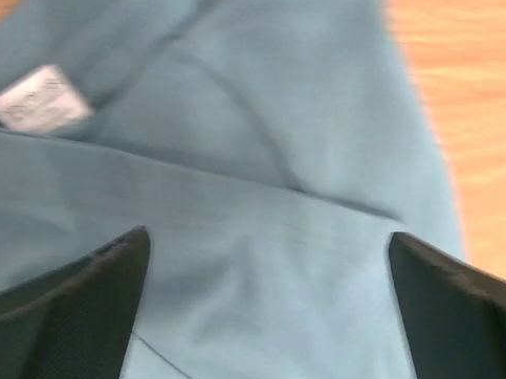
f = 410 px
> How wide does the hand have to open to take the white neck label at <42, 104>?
approx. 2.6 centimeters
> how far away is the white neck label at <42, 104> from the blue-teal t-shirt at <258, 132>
approx. 8.3 centimeters
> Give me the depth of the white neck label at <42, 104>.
approx. 14.3 centimeters
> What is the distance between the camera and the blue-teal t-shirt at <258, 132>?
approx. 18.1 centimeters
